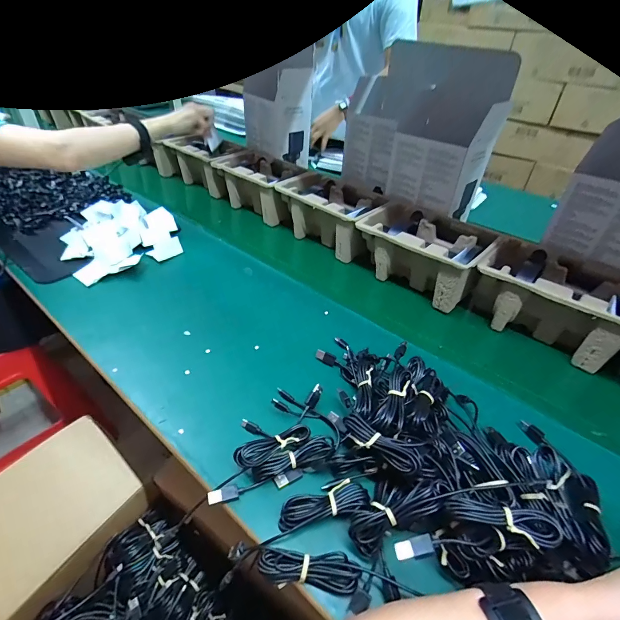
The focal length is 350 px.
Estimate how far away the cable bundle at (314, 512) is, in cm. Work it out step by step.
Opposite edges: (261, 543), (366, 507)
Actual span ≈ 11.2 cm
Span in the image = √((366 - 261)² + (543 - 507)²) = 111 px
Distance = focal length · actual span / span in the image = 350 · 11.2 / 111 = 35.3 cm
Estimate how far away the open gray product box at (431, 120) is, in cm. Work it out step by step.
Opposite edges: (449, 45), (400, 201)
Actual span ≈ 34.3 cm
Span in the image = √((449 - 400)² + (201 - 45)²) = 164 px
Distance = focal length · actual span / span in the image = 350 · 34.3 / 164 = 73.2 cm
